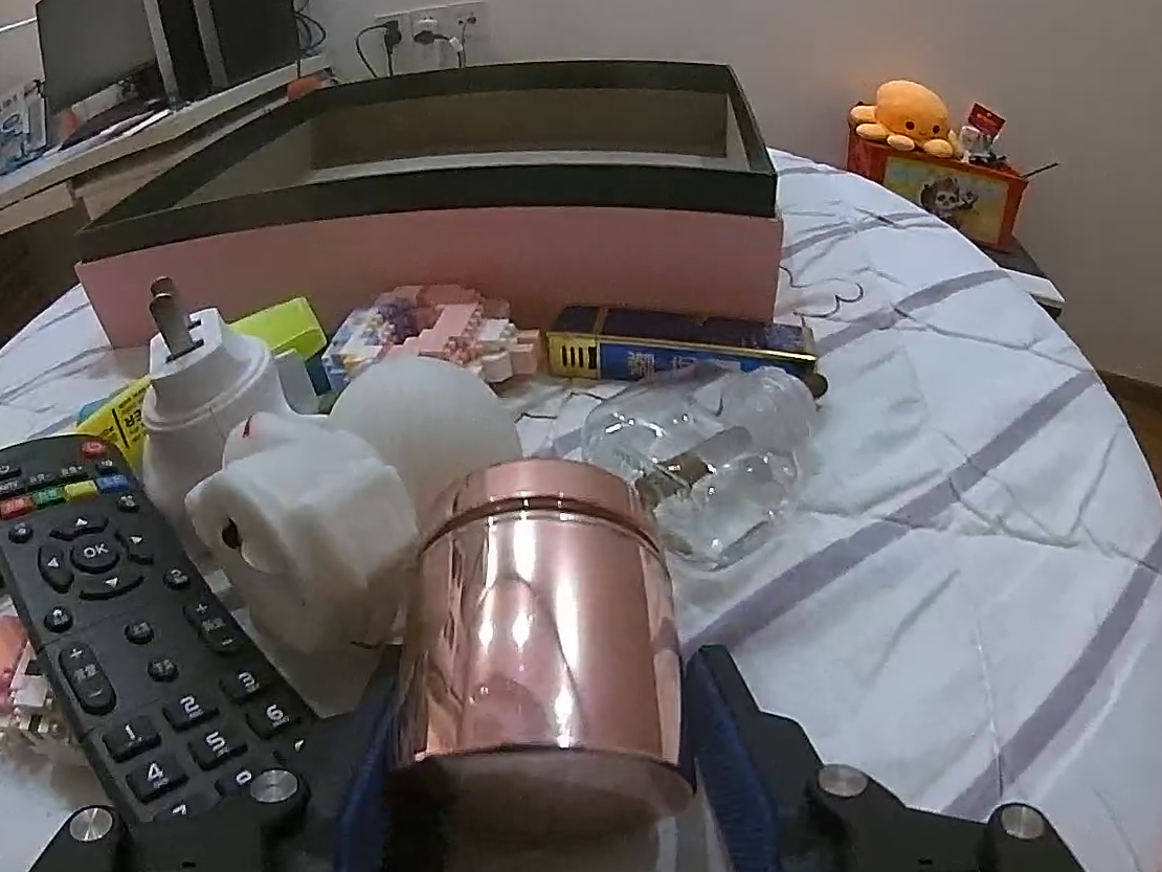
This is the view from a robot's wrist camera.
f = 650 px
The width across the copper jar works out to 4 centimeters.
